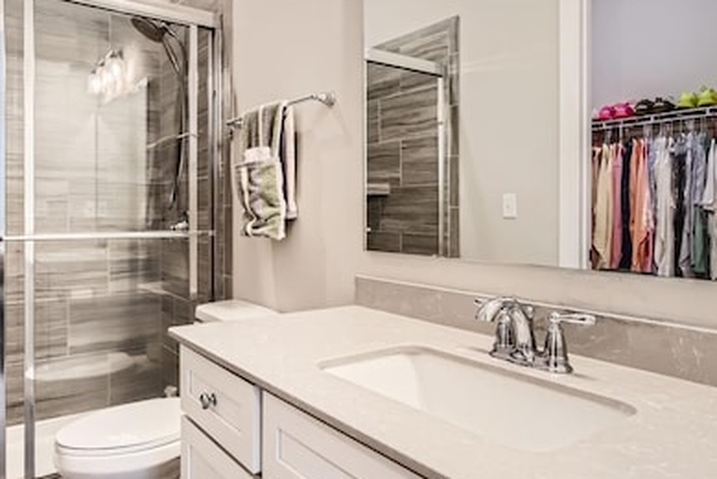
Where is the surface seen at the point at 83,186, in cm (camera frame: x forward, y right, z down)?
(204, -109, -21)

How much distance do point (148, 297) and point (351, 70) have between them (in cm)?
132

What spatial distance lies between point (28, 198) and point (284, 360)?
1.45 meters

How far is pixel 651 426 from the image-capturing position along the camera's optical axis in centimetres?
76

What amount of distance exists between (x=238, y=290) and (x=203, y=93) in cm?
89

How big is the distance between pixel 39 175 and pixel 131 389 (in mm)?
952

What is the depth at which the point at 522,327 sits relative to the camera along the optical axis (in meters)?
1.07

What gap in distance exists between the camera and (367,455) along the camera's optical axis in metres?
0.72

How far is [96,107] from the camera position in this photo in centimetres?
207

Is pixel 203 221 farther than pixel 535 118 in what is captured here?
Yes

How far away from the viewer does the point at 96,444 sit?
5.17ft

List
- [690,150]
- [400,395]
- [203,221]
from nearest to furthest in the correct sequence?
[690,150]
[400,395]
[203,221]

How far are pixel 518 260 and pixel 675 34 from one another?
20.2 inches

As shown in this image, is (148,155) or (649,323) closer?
(649,323)

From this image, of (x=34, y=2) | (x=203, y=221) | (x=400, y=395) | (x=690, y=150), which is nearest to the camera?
(x=690, y=150)

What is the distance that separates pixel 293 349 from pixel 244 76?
4.72 ft

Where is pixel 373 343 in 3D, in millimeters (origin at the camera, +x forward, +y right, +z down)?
(1185, 27, 225)

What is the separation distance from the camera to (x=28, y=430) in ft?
6.47

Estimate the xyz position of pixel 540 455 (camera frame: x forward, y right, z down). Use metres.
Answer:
(0.65, 0.21, 0.25)

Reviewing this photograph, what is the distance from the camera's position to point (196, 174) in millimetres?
2306

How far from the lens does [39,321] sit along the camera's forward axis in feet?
6.57

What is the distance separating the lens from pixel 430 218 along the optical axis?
4.71 ft

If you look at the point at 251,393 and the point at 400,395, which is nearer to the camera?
the point at 251,393
